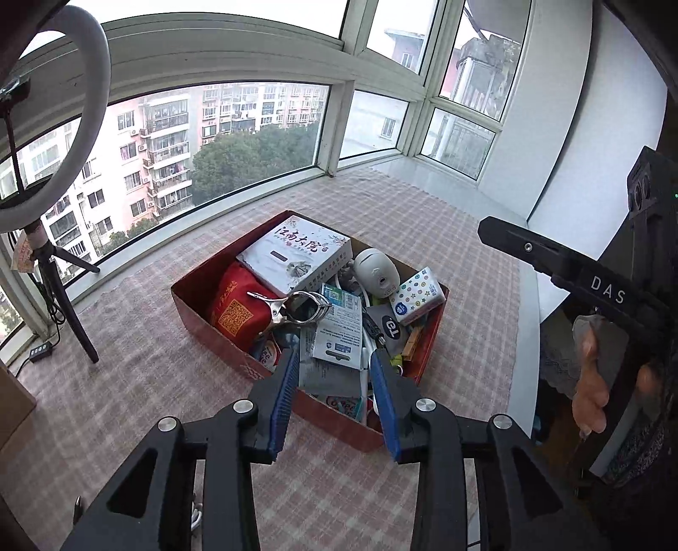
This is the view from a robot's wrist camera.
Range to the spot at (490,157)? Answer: About 40.6 in
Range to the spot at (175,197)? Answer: About 17.9 in
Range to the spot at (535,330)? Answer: About 18.9 in
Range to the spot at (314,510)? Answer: About 8.2 in
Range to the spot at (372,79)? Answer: About 25.2 in
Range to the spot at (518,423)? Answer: About 12.3 in
